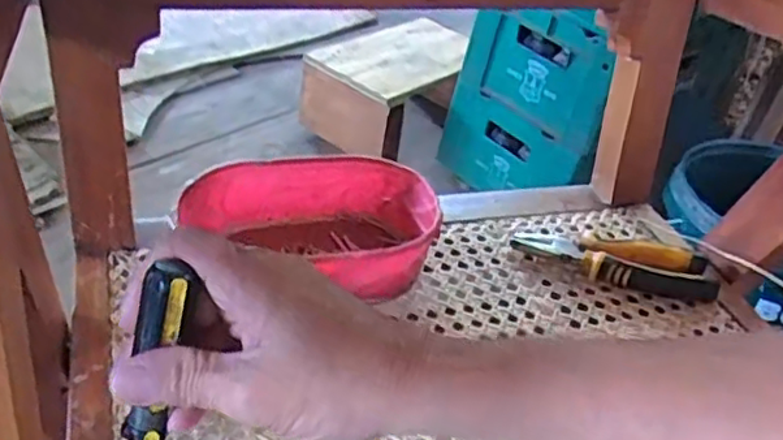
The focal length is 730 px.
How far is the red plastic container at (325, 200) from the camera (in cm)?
56.0
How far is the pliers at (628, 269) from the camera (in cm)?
61.0
